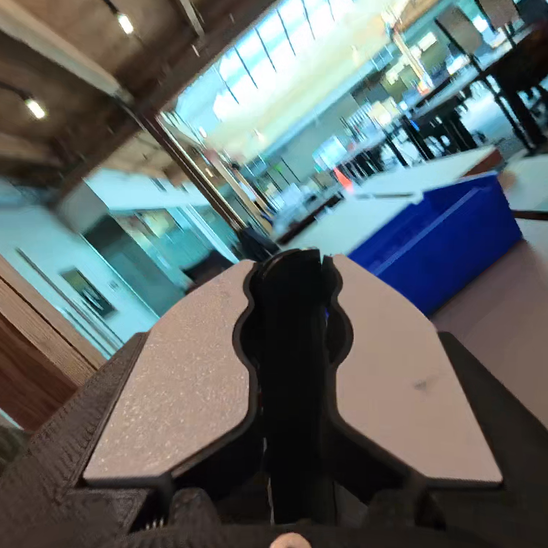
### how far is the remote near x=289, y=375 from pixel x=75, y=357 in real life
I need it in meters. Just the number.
1.009

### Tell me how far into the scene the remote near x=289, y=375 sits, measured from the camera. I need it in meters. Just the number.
0.121

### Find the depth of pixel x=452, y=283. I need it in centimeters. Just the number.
52.8

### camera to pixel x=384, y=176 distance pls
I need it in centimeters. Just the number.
177.7

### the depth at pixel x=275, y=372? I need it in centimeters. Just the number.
12.0

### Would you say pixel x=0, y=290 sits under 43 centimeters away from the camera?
no

